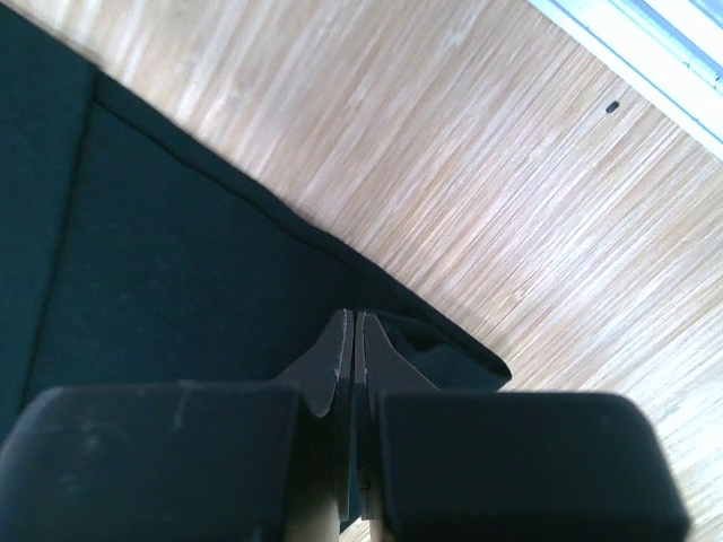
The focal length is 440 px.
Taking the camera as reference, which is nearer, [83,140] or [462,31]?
[462,31]

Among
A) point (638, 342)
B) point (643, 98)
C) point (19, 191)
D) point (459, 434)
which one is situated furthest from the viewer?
point (19, 191)

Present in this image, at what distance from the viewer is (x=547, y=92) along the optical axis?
0.16 m

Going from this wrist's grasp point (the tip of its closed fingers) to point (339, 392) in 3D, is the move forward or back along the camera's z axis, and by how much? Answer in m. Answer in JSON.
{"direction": "back", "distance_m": 0.067}

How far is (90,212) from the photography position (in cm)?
20.6

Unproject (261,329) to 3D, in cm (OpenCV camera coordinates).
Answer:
(-4.9, 2.8, 21.4)

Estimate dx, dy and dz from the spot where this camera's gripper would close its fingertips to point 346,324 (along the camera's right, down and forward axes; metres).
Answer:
(-0.002, -0.002, -0.020)

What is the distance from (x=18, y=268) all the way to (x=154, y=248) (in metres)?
0.08

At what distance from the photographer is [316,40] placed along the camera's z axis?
167 millimetres

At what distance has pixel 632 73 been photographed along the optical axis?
6.09 inches

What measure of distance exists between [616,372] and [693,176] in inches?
3.41

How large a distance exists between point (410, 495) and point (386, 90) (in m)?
0.16

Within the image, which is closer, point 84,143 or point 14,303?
point 84,143

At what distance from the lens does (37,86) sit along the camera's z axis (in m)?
0.19

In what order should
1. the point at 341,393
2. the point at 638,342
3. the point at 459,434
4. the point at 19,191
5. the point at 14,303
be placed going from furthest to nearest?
the point at 14,303 > the point at 19,191 > the point at 638,342 > the point at 341,393 > the point at 459,434

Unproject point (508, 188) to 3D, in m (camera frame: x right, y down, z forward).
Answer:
(0.058, -0.033, 0.175)

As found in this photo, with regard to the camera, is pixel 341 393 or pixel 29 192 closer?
pixel 341 393

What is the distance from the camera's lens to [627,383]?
0.20 meters

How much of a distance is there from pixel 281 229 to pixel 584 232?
0.13 meters

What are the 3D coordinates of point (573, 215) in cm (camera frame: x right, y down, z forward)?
(8.3, -2.2, 17.4)

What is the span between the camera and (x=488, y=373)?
0.661 ft

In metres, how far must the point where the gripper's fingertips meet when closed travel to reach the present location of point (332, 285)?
0.05

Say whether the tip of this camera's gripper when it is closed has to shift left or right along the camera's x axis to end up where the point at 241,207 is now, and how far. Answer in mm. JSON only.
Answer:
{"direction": "left", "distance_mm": 51}

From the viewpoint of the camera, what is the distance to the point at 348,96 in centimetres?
17.2

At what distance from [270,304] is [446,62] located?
0.13 m

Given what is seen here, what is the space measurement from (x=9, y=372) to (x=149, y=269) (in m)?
0.12

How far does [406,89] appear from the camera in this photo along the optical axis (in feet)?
0.55
